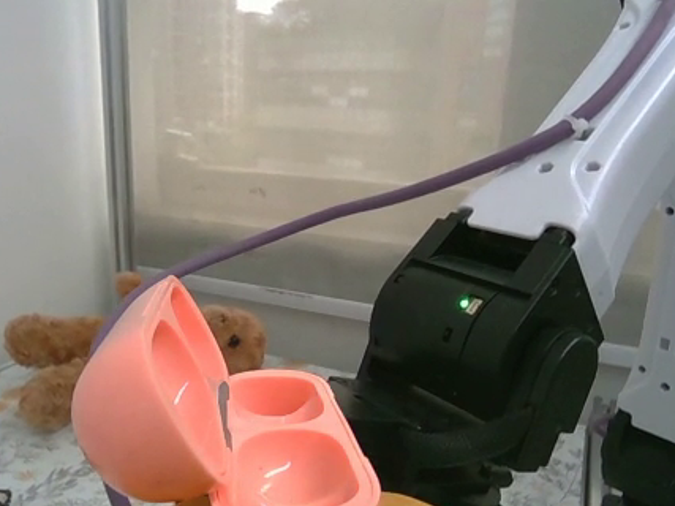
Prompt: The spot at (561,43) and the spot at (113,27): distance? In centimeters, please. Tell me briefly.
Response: A straight line from the spot at (561,43) to the spot at (113,27) would be 63.3cm long.

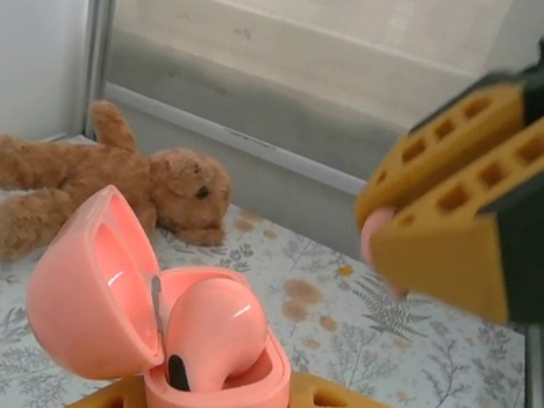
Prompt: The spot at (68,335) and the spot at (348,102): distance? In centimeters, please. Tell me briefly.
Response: A straight line from the spot at (68,335) to the spot at (348,102) would be 76.3cm long.

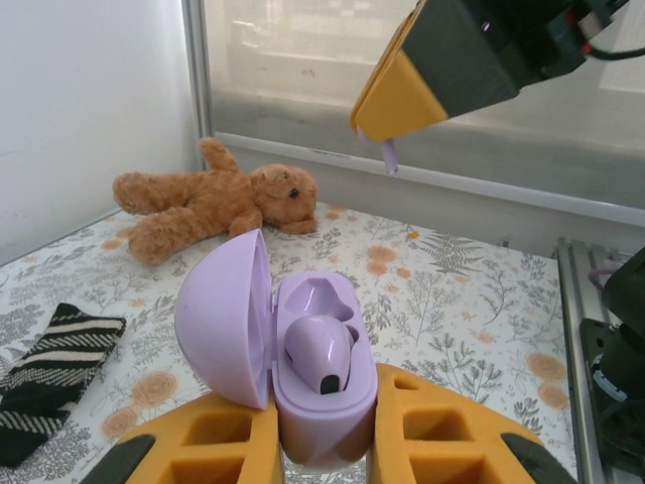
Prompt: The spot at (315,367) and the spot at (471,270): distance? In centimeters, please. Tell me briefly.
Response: A straight line from the spot at (315,367) to the spot at (471,270) would be 56.0cm long.

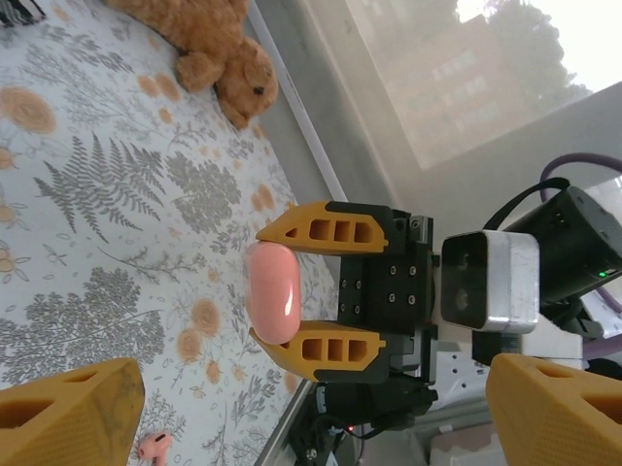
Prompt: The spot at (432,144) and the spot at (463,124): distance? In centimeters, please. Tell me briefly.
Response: A straight line from the spot at (432,144) to the spot at (463,124) would be 6.6cm long.

